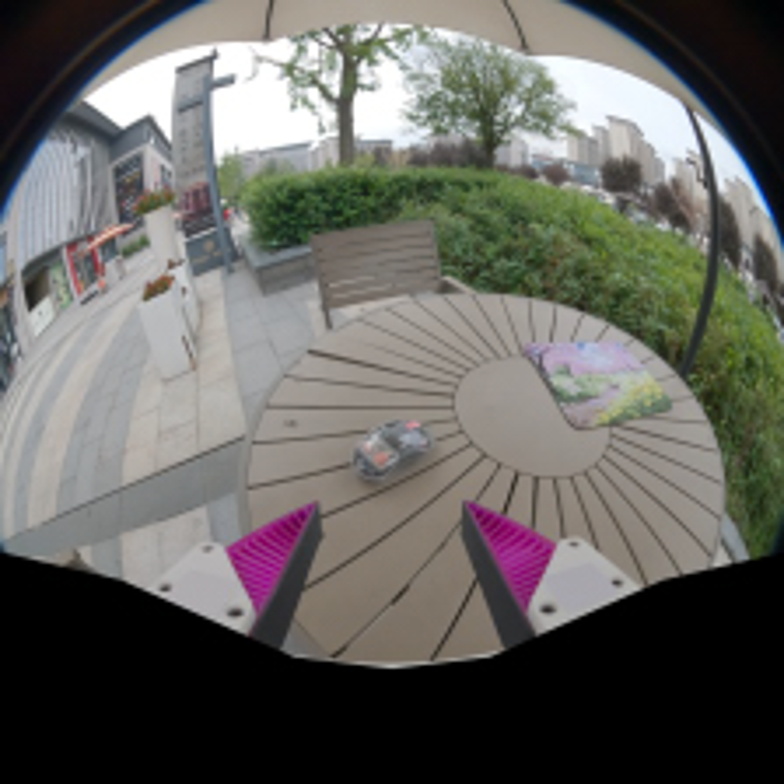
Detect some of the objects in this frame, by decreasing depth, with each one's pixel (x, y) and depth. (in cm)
- green tree: [232, 180], 367.4 cm
- white planter: [159, 225], 333.3 cm
- white planter: [180, 274], 237.6 cm
- white planter: [169, 337], 179.0 cm
- brown slatted chair: [383, 260], 110.9 cm
- colorful floral placemat: [593, 383], 44.4 cm
- clear plastic container: [386, 449], 34.9 cm

